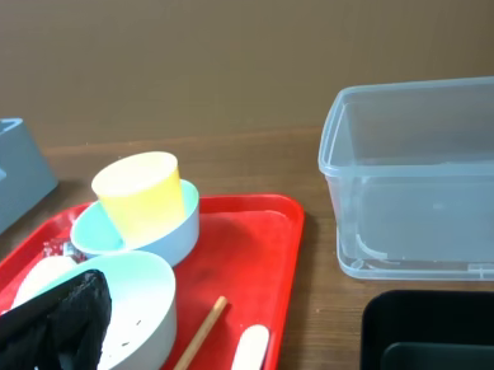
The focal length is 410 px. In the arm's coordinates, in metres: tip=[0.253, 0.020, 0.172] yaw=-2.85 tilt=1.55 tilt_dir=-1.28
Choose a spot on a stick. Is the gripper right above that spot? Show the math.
Stick: at (200, 332)
Where the gripper would land: below the picture
Error right in the picture ≈ -0.103 m
Error up in the picture ≈ 0.141 m
Picture right, in the arm's axes = (cos(yaw), sin(yaw)) = (cos(-2.85), sin(-2.85)) = (-0.958, -0.287)
Picture up, in the arm's axes = (-sin(yaw), cos(yaw)) = (0.287, -0.958)
Move = error right * picture right + error up * picture up = -0.103 * (-0.958, -0.287) + 0.141 * (0.287, -0.958) = (0.139, -0.106) m
Goal = tip + move = (0.253, 0.020) + (0.139, -0.106) = (0.392, -0.086) m
Length of the move = sqrt(0.139^2 + (-0.106)^2) = 0.175 m
Lined up (within 0.02 m)? 0.175 >= 0.02, so no
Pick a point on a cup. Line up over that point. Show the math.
Cup: at (140, 192)
Where the gripper would land: below the picture
Error right in the picture ≈ -0.154 m
Error up in the picture ≈ 0.221 m
Picture right, in the arm's axes = (cos(yaw), sin(yaw)) = (cos(-2.85), sin(-2.85)) = (-0.958, -0.287)
Picture up, in the arm's axes = (-sin(yaw), cos(yaw)) = (0.287, -0.958)
Move = error right * picture right + error up * picture up = -0.154 * (-0.958, -0.287) + 0.221 * (0.287, -0.958) = (0.211, -0.168) m
Goal = tip + move = (0.253, 0.020) + (0.211, -0.168) = (0.464, -0.148) m
Length of the move = sqrt(0.211^2 + (-0.168)^2) = 0.270 m
Lined up to begin with (within 0.02 m)? 0.270 >= 0.02, so no
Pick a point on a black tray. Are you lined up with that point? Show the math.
Black tray: at (438, 326)
Where the gripper would land: below the picture
Error right in the picture ≈ 0.066 m
Error up in the picture ≈ 0.121 m
Picture right, in the arm's axes = (cos(yaw), sin(yaw)) = (cos(-2.85), sin(-2.85)) = (-0.958, -0.287)
Picture up, in the arm's axes = (-sin(yaw), cos(yaw)) = (0.287, -0.958)
Move = error right * picture right + error up * picture up = 0.066 * (-0.958, -0.287) + 0.121 * (0.287, -0.958) = (-0.029, -0.135) m
Goal = tip + move = (0.253, 0.020) + (-0.029, -0.135) = (0.224, -0.115) m
Length of the move = sqrt((-0.029)^2 + (-0.135)^2) = 0.138 m
Lined up (within 0.02 m)? 0.138 >= 0.02, so no
